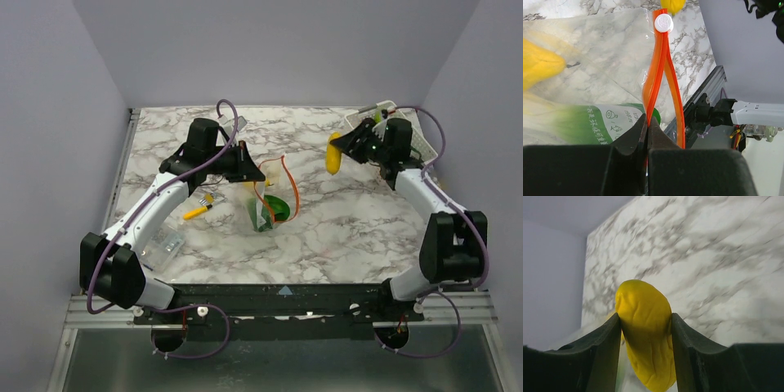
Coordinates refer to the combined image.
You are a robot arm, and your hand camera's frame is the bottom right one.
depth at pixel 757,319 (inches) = 9
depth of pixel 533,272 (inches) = 28
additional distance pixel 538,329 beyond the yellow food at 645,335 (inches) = 23
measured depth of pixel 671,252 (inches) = 15
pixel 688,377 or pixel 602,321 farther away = pixel 602,321
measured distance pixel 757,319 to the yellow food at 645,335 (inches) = 8
